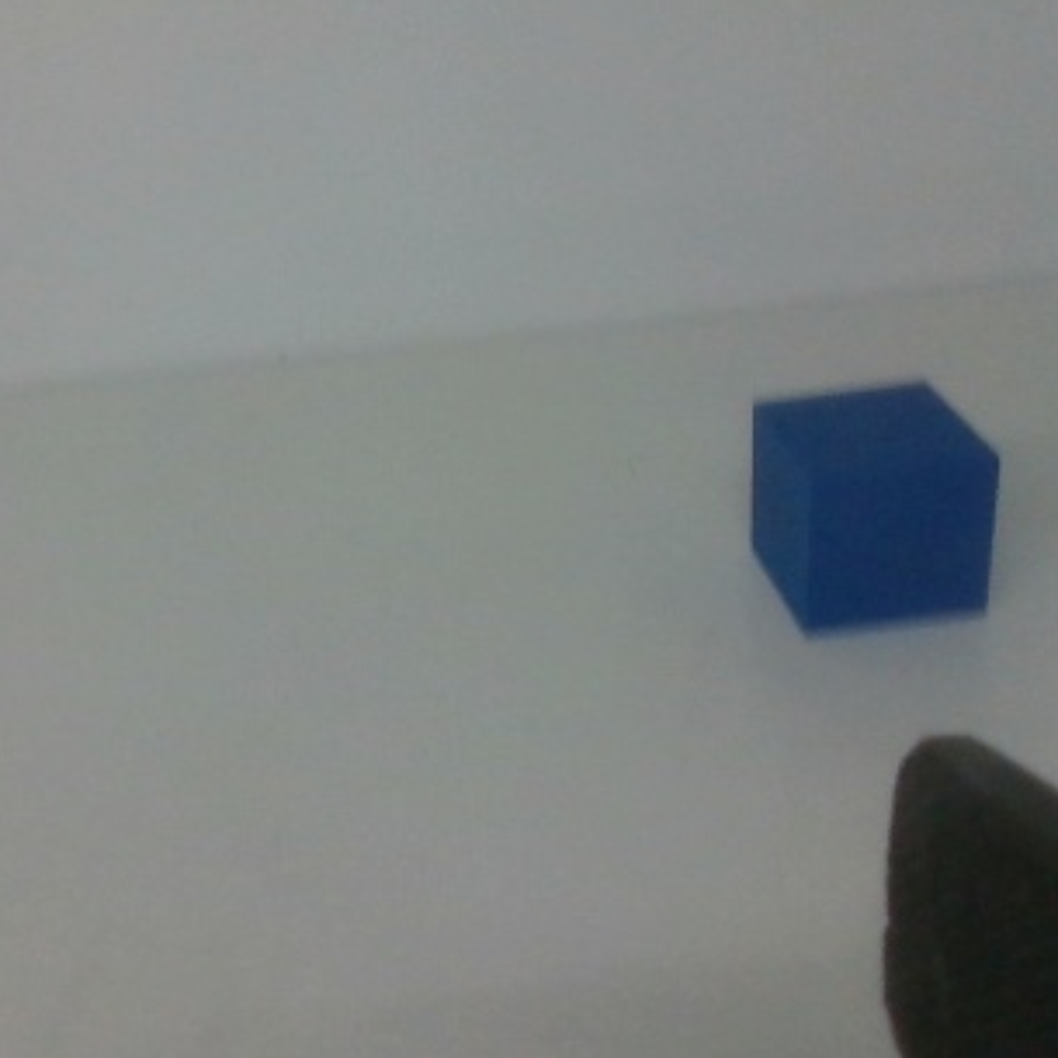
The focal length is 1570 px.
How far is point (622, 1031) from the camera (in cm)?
32.4
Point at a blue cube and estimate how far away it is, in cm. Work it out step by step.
Position in the image: (875, 504)
Opposite edges: (752, 522), (997, 493)
Span in pixels = √((997 − 752)² + (522 − 493)²) = 247 px
Physical span ≈ 7.0 cm
Distance from the camera = focal length × physical span / span in pixels = 1570 × 7.0 / 247 = 44.5 cm
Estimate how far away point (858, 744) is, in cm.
39.8
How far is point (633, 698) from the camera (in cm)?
42.5
